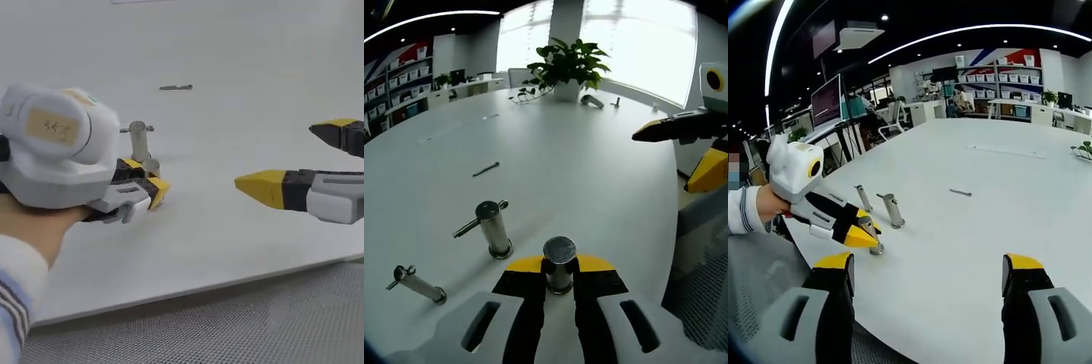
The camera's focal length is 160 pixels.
**Question:** The bare metal pin seen at (560,262) is how far from the camera?
**Answer:** Looks like 8.5 centimeters.

**Question:** At what distance from the camera does pixel (473,197) appear?
**Answer:** 21.4 centimeters from the camera.

**Question:** For this image, determine the depth of the loose cotter pin seen at (486,169).
**Answer:** 26.3 centimeters, roughly.

**Question:** Report the point-to-point distance between the loose cotter pin seen at (486,169) and the potted plant seen at (565,68).
**Answer:** Best guess: 69.7 centimeters.

